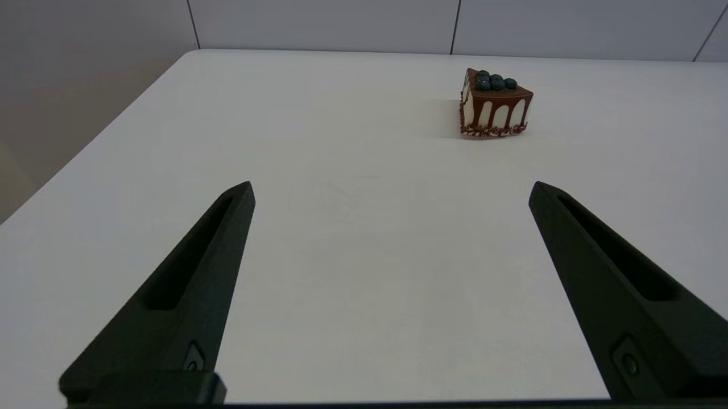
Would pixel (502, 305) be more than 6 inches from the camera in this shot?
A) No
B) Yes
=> B
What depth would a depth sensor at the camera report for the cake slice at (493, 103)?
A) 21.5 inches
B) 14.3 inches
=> B
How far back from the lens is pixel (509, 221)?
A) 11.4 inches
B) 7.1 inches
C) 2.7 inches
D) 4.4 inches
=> A
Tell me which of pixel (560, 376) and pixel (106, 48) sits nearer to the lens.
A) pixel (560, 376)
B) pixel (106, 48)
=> A
